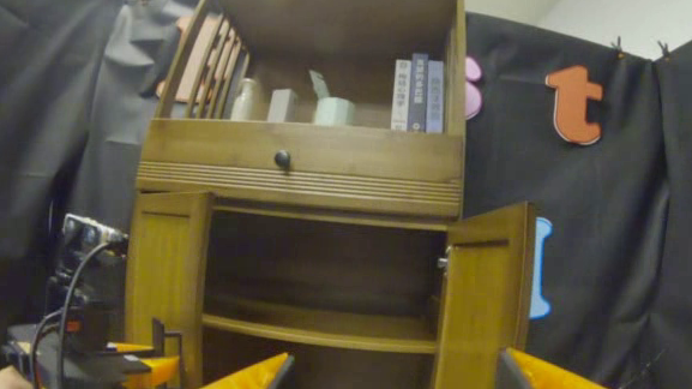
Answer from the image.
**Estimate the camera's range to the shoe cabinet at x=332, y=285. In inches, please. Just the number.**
38.3

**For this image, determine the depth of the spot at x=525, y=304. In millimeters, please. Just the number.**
291

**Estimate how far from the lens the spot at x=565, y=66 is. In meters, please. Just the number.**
1.061

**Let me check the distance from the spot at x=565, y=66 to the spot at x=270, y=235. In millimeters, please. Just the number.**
1104

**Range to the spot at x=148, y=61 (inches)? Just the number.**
42.1

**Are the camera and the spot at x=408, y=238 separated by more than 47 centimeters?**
yes

